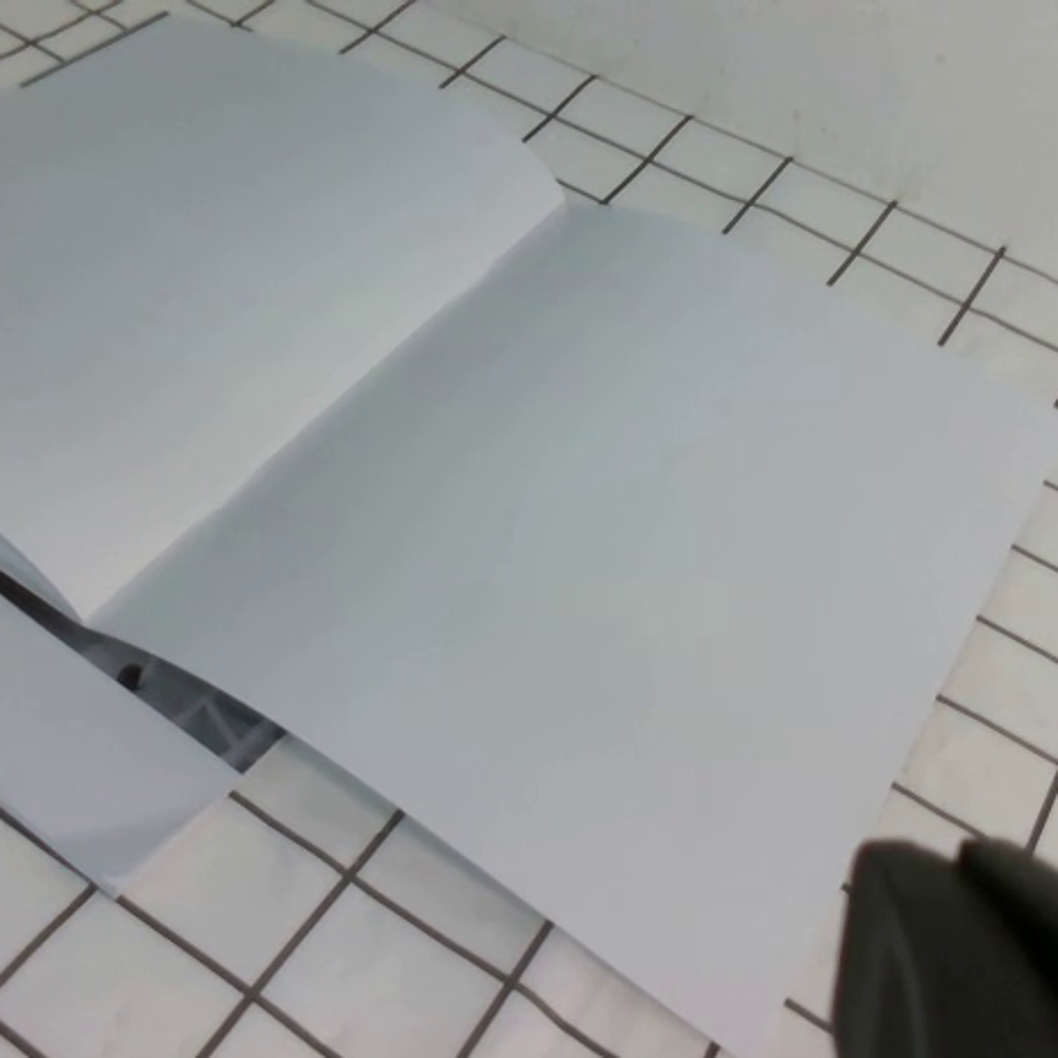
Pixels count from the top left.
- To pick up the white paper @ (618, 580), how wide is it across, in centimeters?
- Roughly 21.0 centimeters.
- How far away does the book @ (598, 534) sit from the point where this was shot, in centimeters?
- Roughly 43.7 centimeters.
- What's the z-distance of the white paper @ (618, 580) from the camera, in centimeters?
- Roughly 42.6 centimeters.
